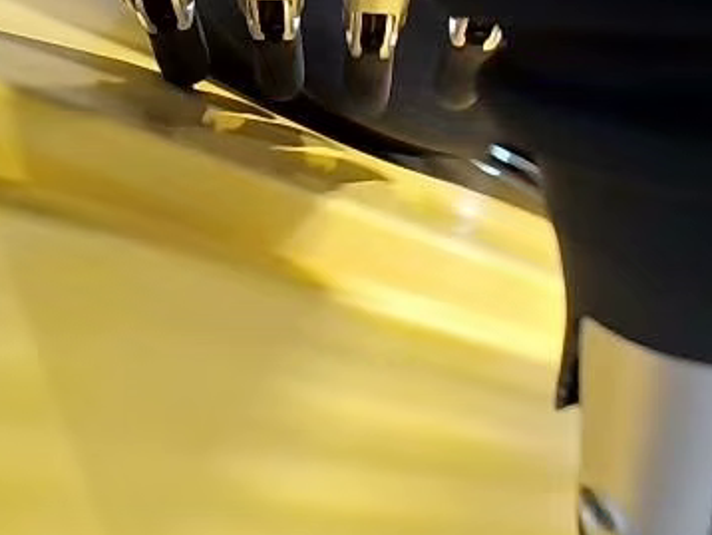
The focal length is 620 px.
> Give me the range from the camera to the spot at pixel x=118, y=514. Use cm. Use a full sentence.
Measured from the camera, the spot at pixel x=118, y=514 is 12.5 cm away.
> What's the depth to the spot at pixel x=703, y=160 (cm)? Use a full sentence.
Measured from the camera, the spot at pixel x=703, y=160 is 6.4 cm away.
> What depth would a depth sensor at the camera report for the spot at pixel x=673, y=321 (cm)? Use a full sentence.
Looking through the camera, the spot at pixel x=673, y=321 is about 7.8 cm away.
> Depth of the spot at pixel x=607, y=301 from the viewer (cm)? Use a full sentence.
The depth of the spot at pixel x=607, y=301 is 8.2 cm.
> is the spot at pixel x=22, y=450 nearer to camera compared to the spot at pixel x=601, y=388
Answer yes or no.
no
